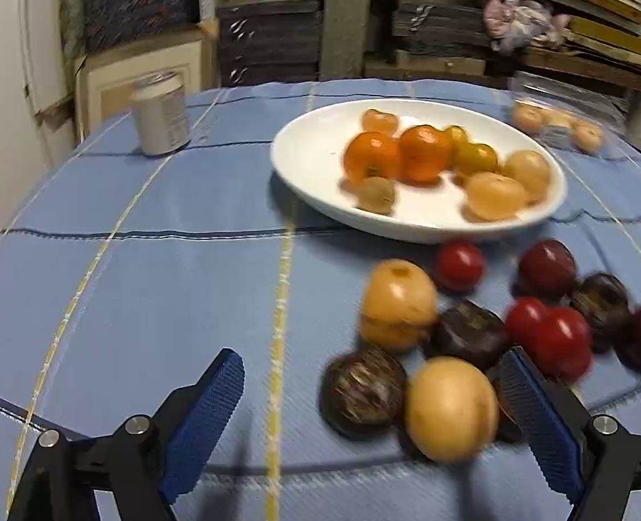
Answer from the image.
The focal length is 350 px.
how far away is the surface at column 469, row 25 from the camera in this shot Maybe 103.7 centimeters.
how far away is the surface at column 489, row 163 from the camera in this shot Maybe 25.9 centimeters.
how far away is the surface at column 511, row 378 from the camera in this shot Maybe 9.6 centimeters.
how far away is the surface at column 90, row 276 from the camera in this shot Maybe 23.1 centimeters.
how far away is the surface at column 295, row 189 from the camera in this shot Maybe 23.6 centimeters.
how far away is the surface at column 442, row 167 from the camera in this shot Maybe 26.9 centimeters.
